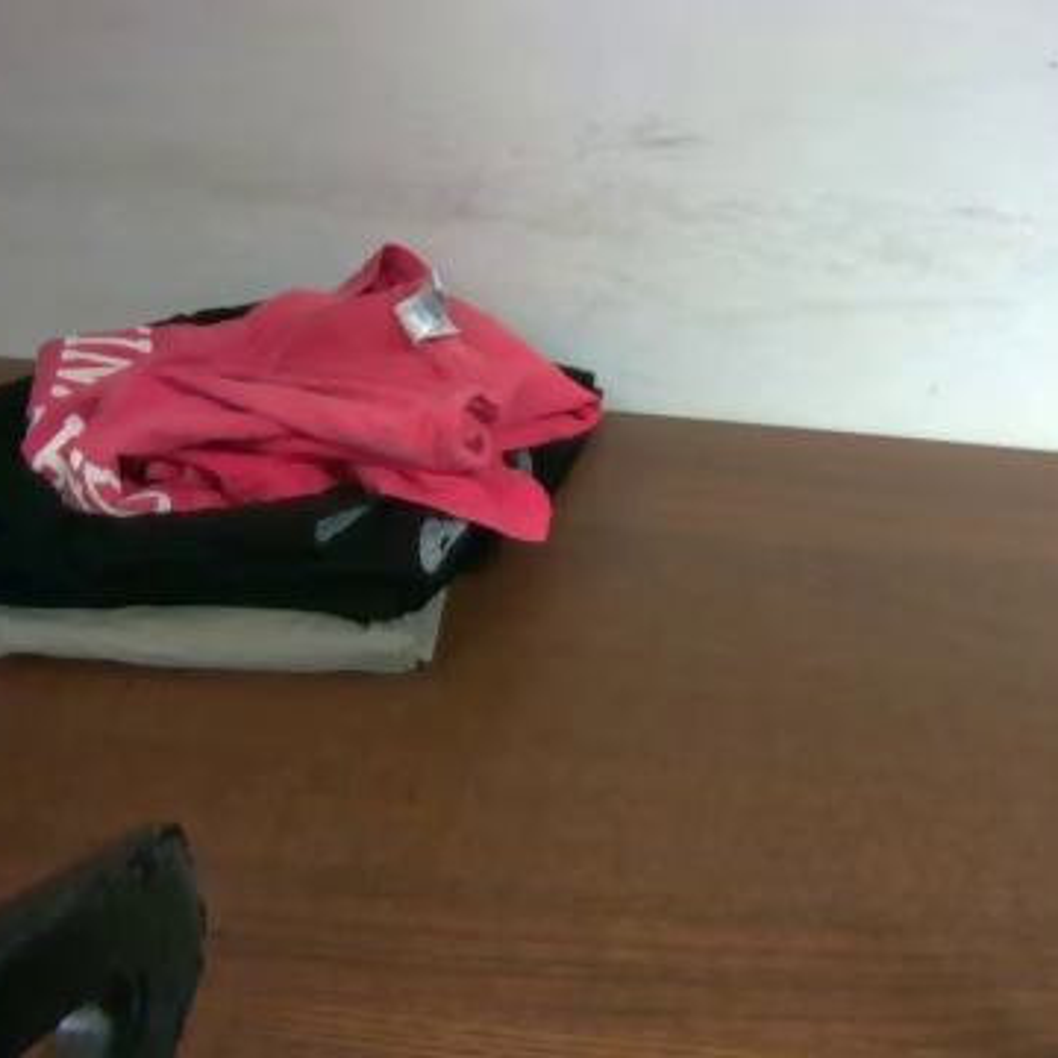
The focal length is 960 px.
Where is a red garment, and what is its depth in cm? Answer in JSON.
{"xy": [286, 401], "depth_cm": 40.0}
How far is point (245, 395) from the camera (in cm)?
40.3
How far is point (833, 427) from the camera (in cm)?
63.6
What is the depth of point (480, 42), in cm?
53.4
